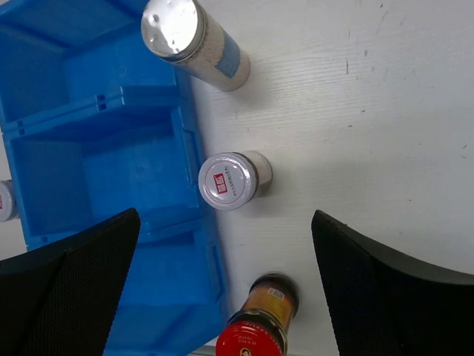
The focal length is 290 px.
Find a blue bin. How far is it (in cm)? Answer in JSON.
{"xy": [111, 163], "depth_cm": 46.2}
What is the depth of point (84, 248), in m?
0.097
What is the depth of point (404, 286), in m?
0.065
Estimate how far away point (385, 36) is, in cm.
32.2
